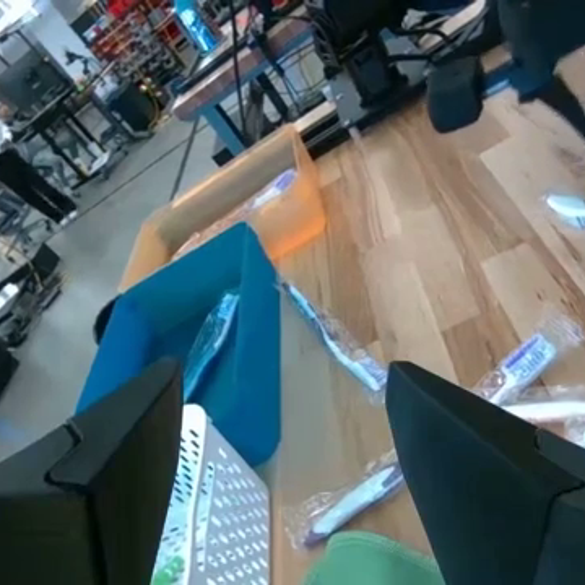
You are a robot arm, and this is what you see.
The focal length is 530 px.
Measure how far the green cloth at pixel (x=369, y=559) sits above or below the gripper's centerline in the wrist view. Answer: Down by 172 mm.
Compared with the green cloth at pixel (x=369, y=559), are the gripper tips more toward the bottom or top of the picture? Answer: Top.
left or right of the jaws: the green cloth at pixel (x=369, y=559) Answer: Right.
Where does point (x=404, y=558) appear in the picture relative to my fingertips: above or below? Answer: Below.
